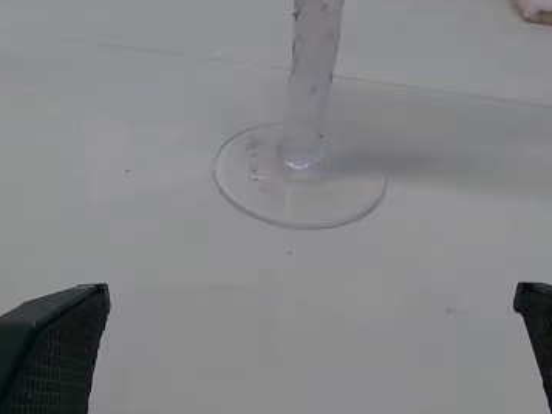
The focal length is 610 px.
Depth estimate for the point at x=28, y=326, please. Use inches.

The depth is 2.9 inches.

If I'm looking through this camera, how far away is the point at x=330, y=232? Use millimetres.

Depth: 240 millimetres.

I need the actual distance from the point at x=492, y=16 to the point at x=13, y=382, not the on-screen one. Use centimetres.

They're about 44.0 centimetres apart.

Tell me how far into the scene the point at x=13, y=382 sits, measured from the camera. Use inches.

It's 2.5 inches away.

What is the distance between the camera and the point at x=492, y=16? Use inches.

17.2 inches or so.

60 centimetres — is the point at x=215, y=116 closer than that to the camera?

yes

